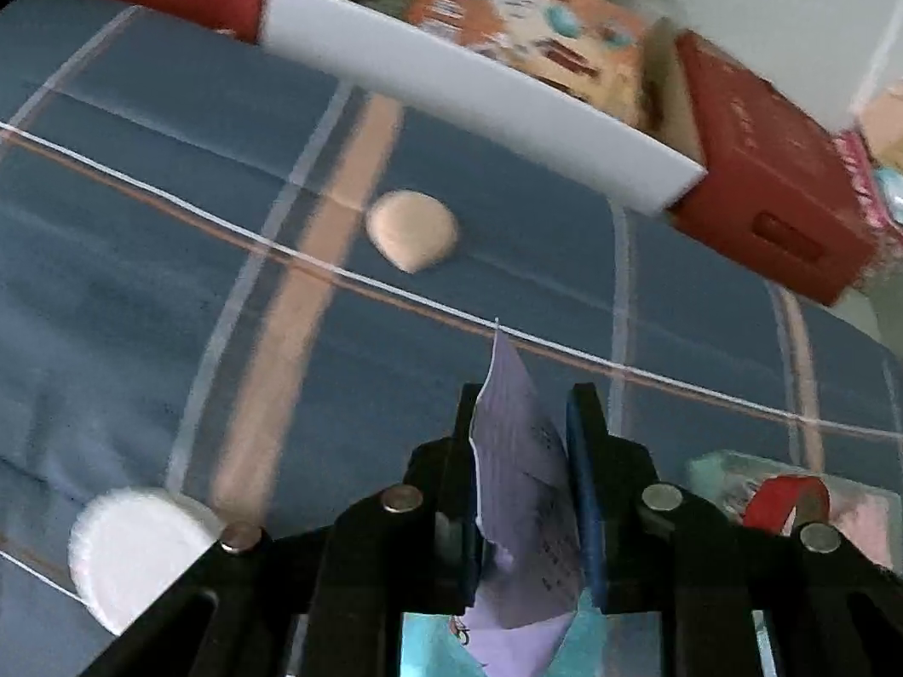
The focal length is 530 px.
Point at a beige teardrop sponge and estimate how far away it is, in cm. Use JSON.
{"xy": [413, 228], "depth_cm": 30.5}
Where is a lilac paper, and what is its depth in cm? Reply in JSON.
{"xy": [517, 620], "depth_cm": 8.2}
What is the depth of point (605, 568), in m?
0.066
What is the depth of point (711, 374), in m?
0.389
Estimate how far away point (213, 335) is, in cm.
23.0
